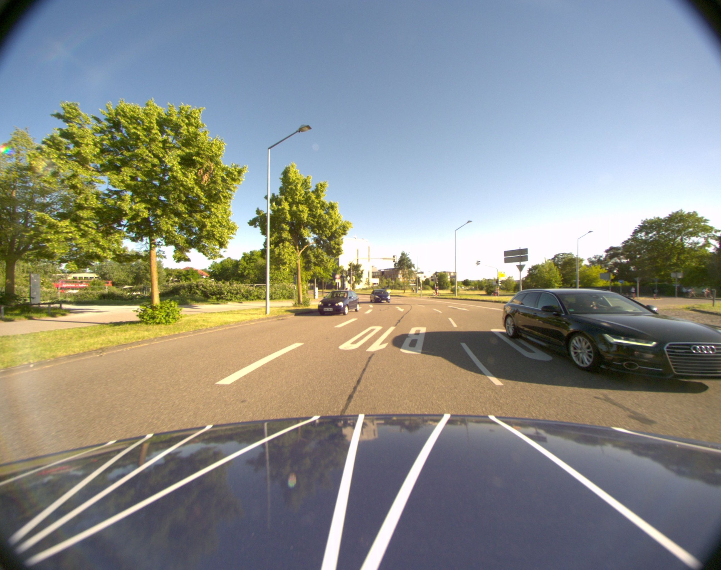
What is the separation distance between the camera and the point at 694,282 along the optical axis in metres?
50.2

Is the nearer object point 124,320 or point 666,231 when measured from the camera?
point 124,320

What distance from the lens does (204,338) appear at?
8.59 meters

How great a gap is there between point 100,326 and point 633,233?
100782mm

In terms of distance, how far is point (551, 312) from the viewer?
6.53m

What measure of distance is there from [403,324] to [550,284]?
50.9m

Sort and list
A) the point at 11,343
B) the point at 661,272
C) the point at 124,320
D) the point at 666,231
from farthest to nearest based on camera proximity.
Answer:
1. the point at 661,272
2. the point at 666,231
3. the point at 124,320
4. the point at 11,343

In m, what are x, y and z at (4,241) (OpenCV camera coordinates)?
(-15.46, -1.99, 10.96)

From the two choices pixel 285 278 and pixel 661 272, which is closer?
pixel 285 278

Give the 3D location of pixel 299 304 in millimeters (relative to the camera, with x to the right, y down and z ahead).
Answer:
(-4726, 1247, 19188)

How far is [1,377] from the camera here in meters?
4.73

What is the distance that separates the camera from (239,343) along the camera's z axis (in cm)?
781

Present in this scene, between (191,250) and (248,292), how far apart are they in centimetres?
1838

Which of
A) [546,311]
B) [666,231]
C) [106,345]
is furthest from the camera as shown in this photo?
[666,231]

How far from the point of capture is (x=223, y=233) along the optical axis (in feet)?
35.3

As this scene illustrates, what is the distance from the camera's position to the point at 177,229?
11.8m

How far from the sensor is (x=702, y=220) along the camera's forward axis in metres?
56.7

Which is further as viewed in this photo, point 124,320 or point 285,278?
point 285,278

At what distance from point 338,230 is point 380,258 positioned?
12891mm

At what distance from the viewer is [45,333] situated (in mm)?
8997

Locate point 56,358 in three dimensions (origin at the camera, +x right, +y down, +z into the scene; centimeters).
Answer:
(-712, 164, 590)

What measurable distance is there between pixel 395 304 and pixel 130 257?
66.5 feet

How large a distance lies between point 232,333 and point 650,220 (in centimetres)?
9598
